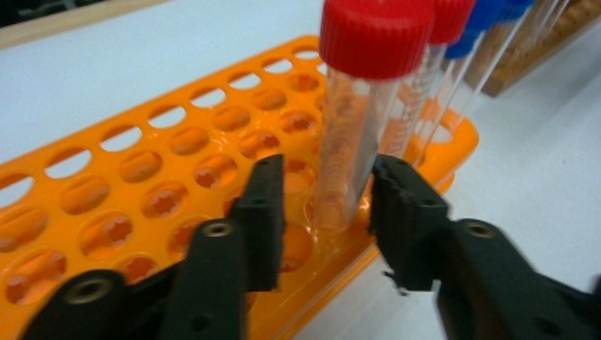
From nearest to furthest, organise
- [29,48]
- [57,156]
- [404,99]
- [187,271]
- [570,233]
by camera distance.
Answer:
1. [187,271]
2. [404,99]
3. [57,156]
4. [570,233]
5. [29,48]

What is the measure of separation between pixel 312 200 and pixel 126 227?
2.76 inches

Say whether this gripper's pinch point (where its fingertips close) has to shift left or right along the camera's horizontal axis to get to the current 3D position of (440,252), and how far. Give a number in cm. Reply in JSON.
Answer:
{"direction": "right", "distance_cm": 2.3}

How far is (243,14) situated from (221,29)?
35 mm

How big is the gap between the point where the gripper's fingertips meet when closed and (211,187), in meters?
0.048

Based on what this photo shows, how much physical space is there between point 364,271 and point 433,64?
0.105 metres

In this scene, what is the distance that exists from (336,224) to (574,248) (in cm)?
14.3

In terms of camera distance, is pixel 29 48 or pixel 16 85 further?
pixel 29 48

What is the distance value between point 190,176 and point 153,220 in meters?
0.022

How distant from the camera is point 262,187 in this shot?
80 mm

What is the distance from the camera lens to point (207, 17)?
0.310 metres

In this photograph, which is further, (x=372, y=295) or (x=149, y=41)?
(x=149, y=41)

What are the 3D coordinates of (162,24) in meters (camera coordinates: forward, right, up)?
(0.301, -0.136, 0.144)

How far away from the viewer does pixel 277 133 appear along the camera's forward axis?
141mm

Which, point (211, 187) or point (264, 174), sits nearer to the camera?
point (264, 174)

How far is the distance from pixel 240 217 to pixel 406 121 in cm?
5.6

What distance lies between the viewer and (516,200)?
7.00 inches

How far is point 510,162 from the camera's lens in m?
0.196

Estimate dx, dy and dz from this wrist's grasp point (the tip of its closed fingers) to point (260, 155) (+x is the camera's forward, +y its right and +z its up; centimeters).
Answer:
(2.4, -2.8, 1.4)

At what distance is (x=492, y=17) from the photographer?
3.29 inches

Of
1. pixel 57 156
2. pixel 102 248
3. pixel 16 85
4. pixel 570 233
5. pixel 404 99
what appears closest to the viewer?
pixel 404 99

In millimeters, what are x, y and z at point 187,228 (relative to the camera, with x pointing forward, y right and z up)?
(114, -42, -21)

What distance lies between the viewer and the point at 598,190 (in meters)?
0.183

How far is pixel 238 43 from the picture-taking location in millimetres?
281

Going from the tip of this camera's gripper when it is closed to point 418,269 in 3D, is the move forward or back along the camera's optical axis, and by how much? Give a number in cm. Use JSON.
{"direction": "back", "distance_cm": 3.8}

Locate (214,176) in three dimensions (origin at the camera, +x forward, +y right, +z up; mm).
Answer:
(130, -36, -2)

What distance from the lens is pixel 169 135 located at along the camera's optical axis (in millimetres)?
139
